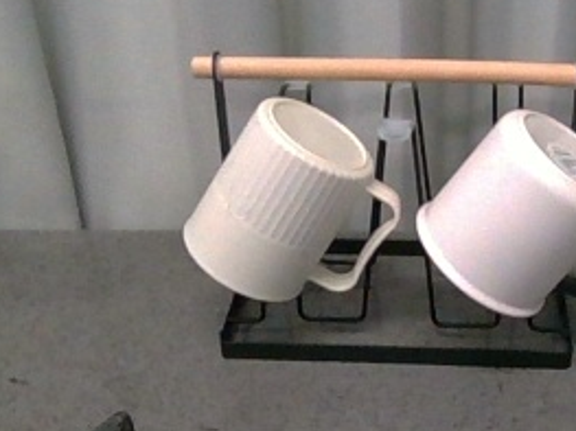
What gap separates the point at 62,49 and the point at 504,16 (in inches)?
12.90

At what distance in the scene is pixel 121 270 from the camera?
2.228 feet

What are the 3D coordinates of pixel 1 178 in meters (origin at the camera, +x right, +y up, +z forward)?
(-0.221, 0.028, 0.717)

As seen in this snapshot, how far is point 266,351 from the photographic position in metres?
0.567

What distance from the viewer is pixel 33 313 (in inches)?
24.98

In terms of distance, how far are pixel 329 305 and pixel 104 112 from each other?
23.2 centimetres

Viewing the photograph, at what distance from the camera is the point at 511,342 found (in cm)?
55.6

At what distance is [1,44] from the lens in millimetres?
655

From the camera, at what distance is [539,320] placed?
1.887ft

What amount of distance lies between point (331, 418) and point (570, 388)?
148 mm

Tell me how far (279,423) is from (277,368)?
0.170 feet

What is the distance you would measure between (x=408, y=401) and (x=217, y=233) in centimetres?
15.2

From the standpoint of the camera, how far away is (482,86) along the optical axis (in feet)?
1.981

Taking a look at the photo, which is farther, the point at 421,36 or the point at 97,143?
the point at 97,143

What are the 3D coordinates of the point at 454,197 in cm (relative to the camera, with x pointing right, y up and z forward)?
(9.5, 1.0, 48.9)

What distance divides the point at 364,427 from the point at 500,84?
0.238m

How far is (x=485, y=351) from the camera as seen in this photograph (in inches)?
21.29

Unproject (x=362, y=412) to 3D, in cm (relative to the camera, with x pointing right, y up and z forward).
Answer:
(4.5, -11.7, 51.5)

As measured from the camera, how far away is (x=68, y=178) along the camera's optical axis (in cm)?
72.3
